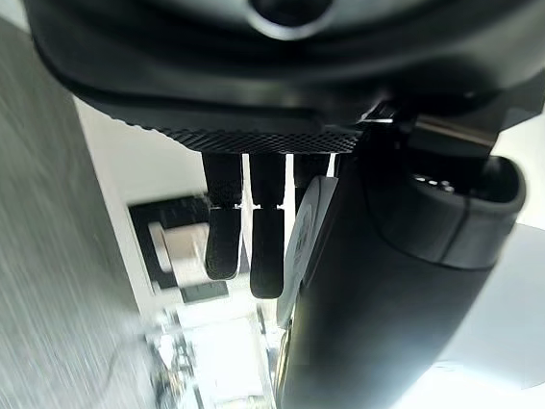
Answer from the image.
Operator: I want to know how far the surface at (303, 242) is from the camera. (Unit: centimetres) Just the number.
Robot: 11.6
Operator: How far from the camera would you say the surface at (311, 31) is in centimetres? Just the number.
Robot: 4.6
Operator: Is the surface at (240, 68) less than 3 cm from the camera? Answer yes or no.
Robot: No.
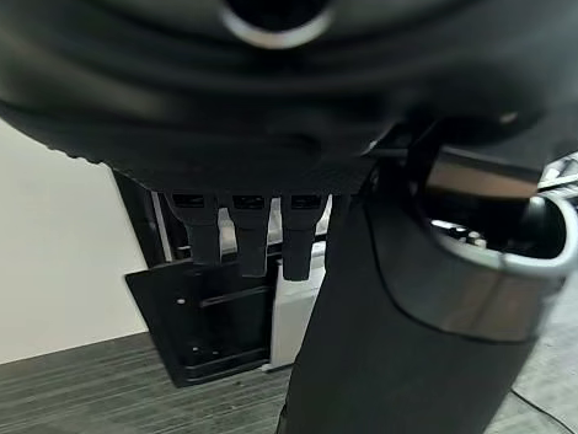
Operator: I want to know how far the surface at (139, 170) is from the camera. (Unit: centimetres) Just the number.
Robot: 7.4
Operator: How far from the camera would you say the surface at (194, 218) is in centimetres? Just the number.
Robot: 13.2
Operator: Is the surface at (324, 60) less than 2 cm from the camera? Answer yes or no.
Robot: No.
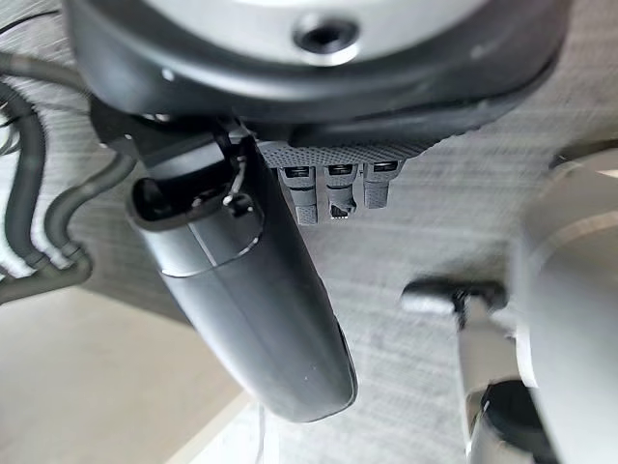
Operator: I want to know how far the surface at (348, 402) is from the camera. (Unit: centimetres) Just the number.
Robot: 10.6
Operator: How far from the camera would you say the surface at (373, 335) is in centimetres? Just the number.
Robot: 75.1
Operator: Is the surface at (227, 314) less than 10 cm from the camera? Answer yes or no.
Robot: Yes.
